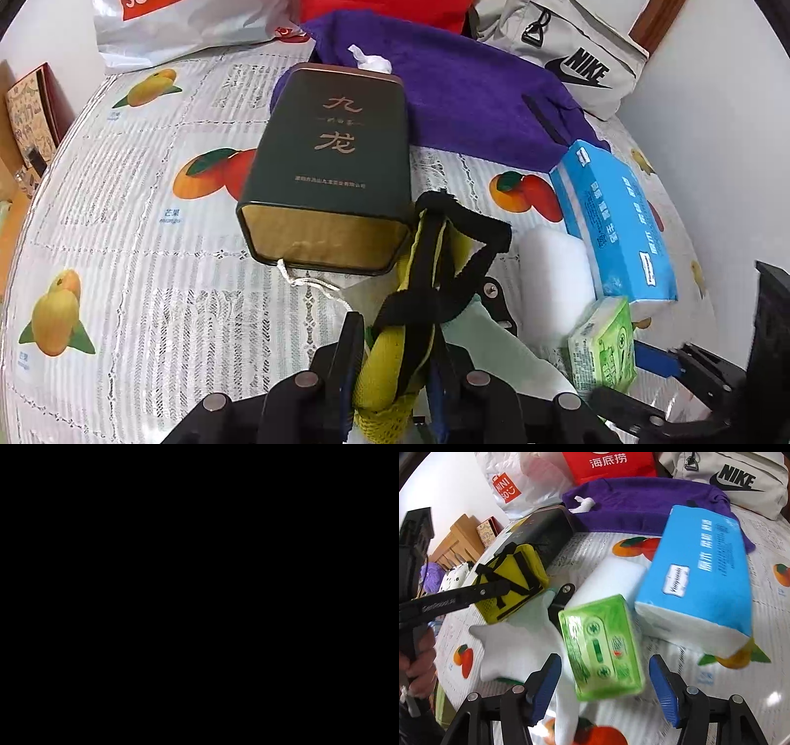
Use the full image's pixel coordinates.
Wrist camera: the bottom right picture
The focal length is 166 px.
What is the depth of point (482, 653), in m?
0.194
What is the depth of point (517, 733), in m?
0.044
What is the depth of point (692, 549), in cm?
11.5
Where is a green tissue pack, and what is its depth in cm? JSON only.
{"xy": [604, 643], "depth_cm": 10.7}
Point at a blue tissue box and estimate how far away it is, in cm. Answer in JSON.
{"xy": [701, 574], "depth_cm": 10.2}
